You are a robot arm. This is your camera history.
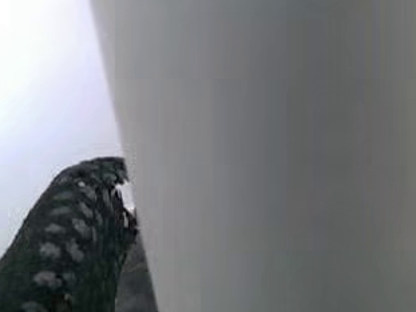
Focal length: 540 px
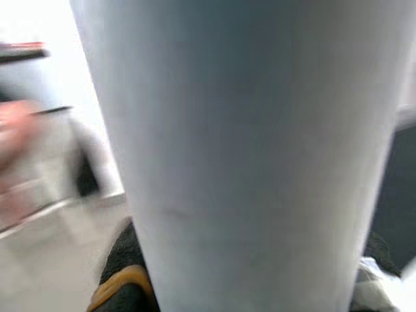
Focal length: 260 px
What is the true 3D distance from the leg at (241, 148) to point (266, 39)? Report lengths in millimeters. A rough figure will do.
Approximately 18 mm.
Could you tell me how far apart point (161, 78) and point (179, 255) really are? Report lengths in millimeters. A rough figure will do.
Around 40 mm.
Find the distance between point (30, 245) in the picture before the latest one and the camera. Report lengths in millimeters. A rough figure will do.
The depth is 68 mm.
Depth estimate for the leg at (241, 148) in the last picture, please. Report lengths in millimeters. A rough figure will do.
Its depth is about 45 mm.
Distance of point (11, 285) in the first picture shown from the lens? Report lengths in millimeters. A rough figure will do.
63 mm, roughly.
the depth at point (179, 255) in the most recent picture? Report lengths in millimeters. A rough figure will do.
Around 61 mm.
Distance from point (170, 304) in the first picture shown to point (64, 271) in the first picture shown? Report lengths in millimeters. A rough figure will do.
13 mm or so.
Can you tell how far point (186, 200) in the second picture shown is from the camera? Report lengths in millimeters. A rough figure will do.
Depth: 52 mm.
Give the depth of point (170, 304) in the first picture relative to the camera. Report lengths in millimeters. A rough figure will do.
Depth: 63 mm.
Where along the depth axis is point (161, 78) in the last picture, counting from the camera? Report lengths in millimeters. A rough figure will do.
44 mm from the camera.
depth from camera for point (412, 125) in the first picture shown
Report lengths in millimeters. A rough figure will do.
That's 51 mm.
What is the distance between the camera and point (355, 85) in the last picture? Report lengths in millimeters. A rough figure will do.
Depth: 45 mm.
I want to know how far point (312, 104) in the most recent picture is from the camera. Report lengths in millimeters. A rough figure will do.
That's 45 mm.
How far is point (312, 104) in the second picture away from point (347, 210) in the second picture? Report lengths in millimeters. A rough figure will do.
About 26 mm apart.
